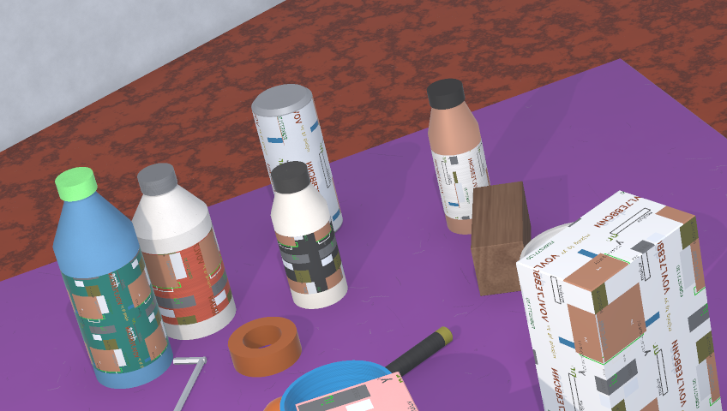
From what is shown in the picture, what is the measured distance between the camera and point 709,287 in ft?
4.851

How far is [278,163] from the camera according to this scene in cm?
162.0

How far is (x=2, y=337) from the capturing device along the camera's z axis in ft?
5.346

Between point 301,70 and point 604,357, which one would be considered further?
point 301,70

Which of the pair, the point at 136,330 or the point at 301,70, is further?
the point at 301,70

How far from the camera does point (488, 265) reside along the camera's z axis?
1.518m

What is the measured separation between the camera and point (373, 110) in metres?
3.744

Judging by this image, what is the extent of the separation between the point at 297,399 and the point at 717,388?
29.4cm

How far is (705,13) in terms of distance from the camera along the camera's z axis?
3.813 metres

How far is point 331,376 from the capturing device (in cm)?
132.2

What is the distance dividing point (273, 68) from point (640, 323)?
9.194 feet

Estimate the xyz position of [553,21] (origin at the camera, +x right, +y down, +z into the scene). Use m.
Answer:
(0.392, -0.379, 3.923)

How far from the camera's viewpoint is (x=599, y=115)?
5.755 ft

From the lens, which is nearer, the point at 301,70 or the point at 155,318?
the point at 155,318

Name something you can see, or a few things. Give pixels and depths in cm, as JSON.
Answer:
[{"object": "bottle", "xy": [109, 286], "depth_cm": 147.6}, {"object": "marker", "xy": [421, 351], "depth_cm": 146.3}]

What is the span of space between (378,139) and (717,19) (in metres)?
0.731

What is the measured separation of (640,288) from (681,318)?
0.055m

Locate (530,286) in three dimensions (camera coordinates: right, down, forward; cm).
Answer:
(11.0, 5.3, 125.5)
